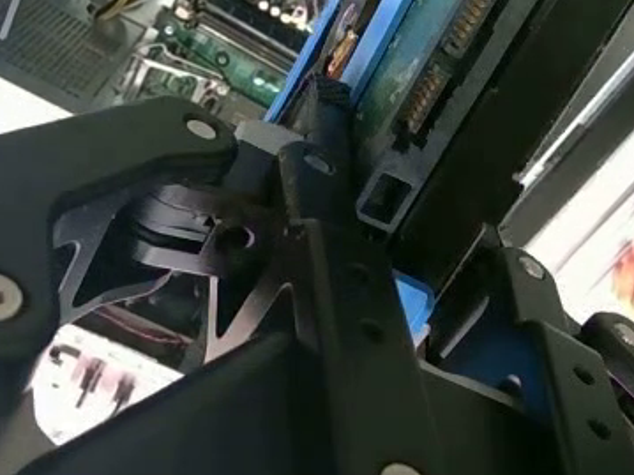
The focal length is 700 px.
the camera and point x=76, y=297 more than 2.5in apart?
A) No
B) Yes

B) Yes

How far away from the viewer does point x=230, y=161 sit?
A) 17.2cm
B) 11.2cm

B) 11.2cm

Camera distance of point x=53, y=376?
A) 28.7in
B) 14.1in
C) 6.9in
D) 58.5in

A) 28.7in

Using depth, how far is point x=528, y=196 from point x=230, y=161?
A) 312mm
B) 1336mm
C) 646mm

A) 312mm

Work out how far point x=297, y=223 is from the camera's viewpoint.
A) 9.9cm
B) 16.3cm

A) 9.9cm

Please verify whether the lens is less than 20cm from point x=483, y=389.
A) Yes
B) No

A) Yes

